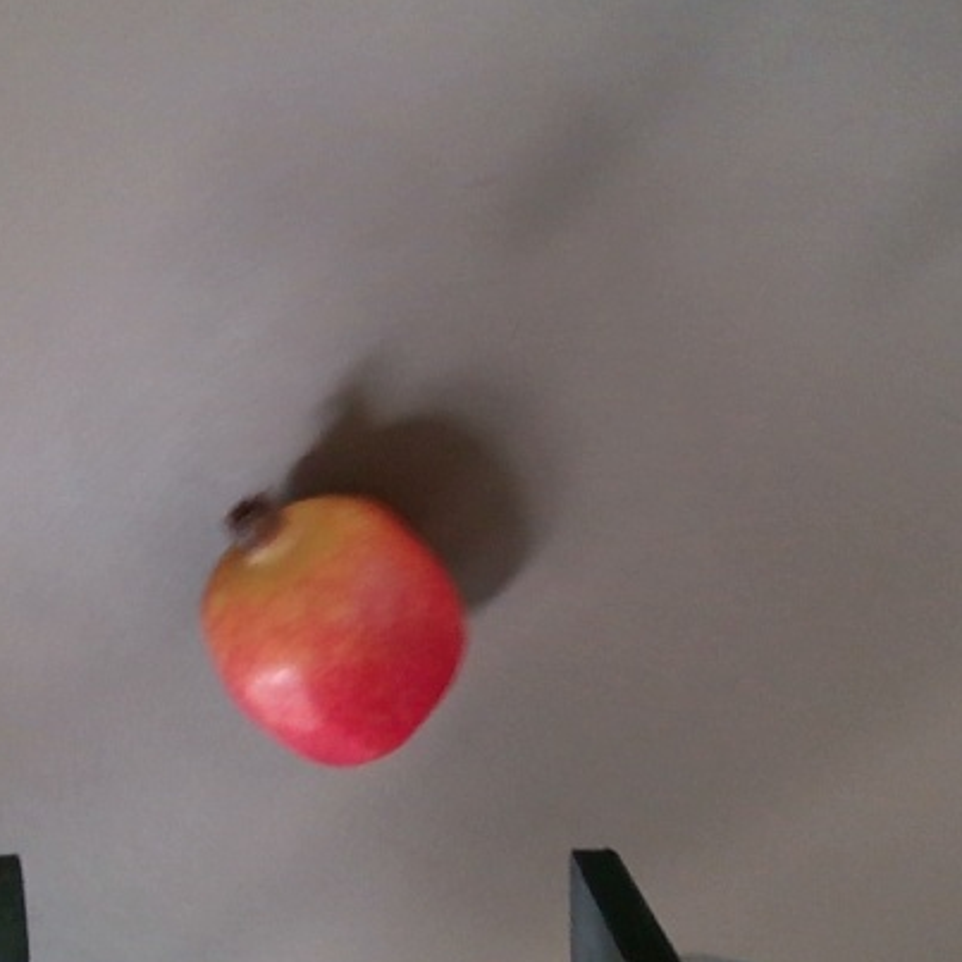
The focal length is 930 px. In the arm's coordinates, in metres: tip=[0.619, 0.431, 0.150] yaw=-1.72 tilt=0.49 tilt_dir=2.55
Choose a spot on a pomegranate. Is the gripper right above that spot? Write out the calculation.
Pomegranate: at (335, 631)
Going straight down, the gripper lands at: (392, 578)
Error right in the picture ≈ -0.012 m
Error up in the picture ≈ -0.009 m
Picture right, in the arm's axes = (cos(yaw), sin(yaw)) = (cos(-1.72), sin(-1.72)) = (-0.149, -0.989)
Picture up, in the arm's axes = (-sin(yaw), cos(yaw)) = (0.989, -0.149)
Move = error right × picture right + error up × picture up = -0.012 × (-0.149, -0.989) + (-0.009) × (0.989, -0.149) = (-0.007, 0.013) m
Target = tip + move = (0.619, 0.431) + (-0.007, 0.013) = (0.612, 0.444) m
Distance to move = √((-0.007)² + 0.013²) = 0.015 m
Lined up (within 0.02 m)? 0.015 < 0.02, so yes
